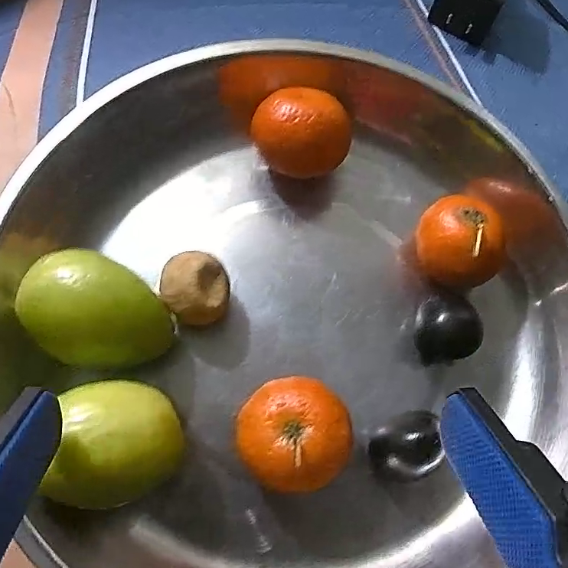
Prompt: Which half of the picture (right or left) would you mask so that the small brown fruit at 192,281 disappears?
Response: left

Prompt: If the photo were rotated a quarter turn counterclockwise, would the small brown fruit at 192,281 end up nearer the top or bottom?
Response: bottom

